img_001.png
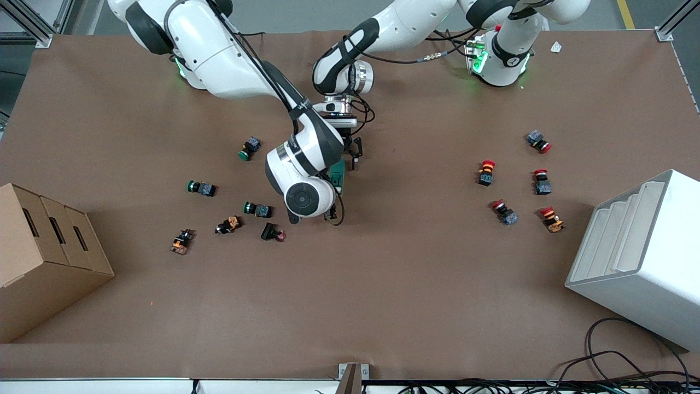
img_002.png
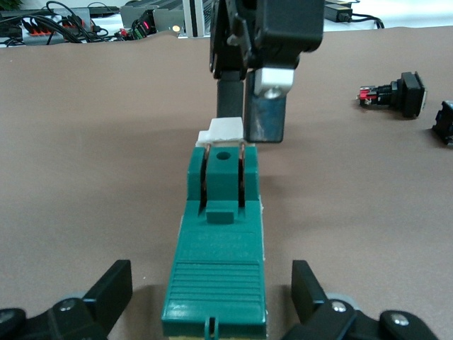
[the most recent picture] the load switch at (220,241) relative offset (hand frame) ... Right 0.3 in, then up 1.2 in, then back 1.1 in.
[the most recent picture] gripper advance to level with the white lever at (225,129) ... 1.2 in.
